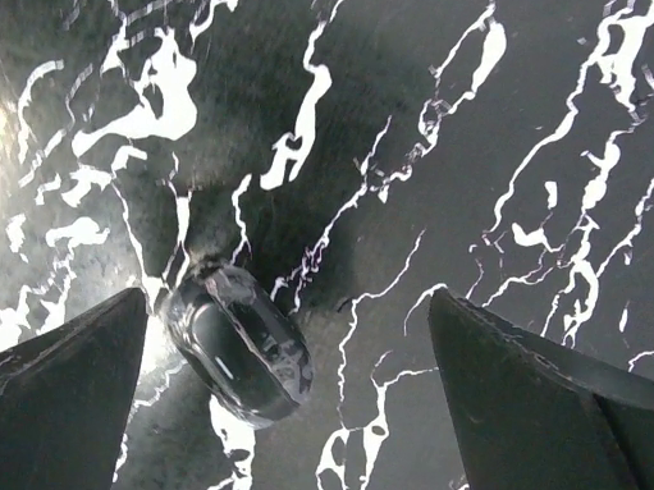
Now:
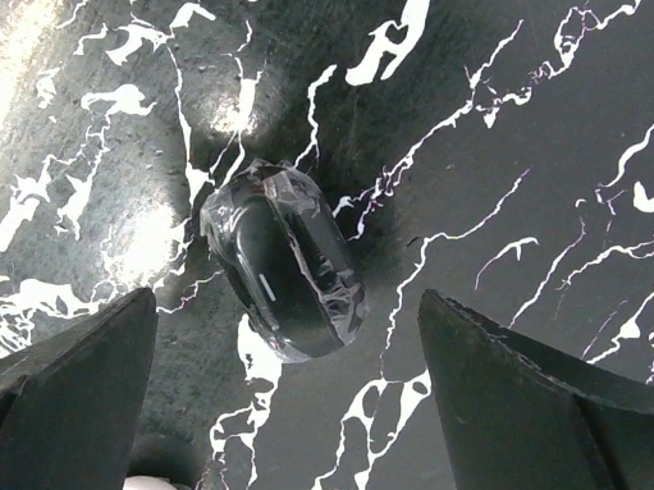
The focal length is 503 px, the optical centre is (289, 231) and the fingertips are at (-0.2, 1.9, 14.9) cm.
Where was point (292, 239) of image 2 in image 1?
[237, 324]
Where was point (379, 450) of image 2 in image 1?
out of view
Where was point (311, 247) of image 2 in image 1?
[254, 327]
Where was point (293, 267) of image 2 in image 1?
[242, 347]
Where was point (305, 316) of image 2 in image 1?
[260, 387]
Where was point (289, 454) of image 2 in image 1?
out of view
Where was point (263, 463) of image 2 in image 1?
out of view
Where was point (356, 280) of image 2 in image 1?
[299, 348]
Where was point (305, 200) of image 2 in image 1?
[242, 290]
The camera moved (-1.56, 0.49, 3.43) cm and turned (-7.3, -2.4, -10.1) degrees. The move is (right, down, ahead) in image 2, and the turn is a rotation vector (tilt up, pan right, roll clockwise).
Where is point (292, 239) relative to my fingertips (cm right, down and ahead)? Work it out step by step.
Same point in image 1: (237, 324)
Lens distortion: small
Corrected for the turn = (237, 324) rotated by (7.3, 2.4, 10.1) degrees = (249, 251)
Parallax in x = 249 - 292 = -43 px
Pixels from centre = 249 - 289 = -40 px
Depth = (focal length * move right - pixels from centre * move ahead) / parallax = (503 * (-1.56) - (-40) * 3.43) / (-43) = (-784.68 - (-137.2)) / (-43) = -647.48 / (-43) = 15.1 cm
Right of the camera = (x - centre x) * depth / focal length = (292 - 289) * 15.1 / 503 = 0.1 cm
Down from the camera = (y - centre y) * depth / focal length = (239 - 231) * 15.1 / 503 = 0.2 cm
From the fingertips = (right, down, depth) - fingertips = (0.1, 0.2, 15.1) - (-0.2, 1.9, 14.9) = (0.3, -1.7, 0.2) cm
Between the fingers? maybe
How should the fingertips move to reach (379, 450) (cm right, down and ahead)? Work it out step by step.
Same point in image 1: out of view, so can't triangulate
Depth ~ 20.4 cm
Right of the camera = (x - centre x) * depth / focal length = (379 - 289) * 20.4 / 503 = 3.7 cm
Down from the camera = (y - centre y) * depth / focal length = (450 - 231) * 20.4 / 503 = 8.9 cm
From the fingertips = (right, down, depth) - fingertips = (3.7, 8.9, 20.4) - (-0.2, 1.9, 14.9) = (3.9, 7.0, 5.5) cm
Between the fingers? no
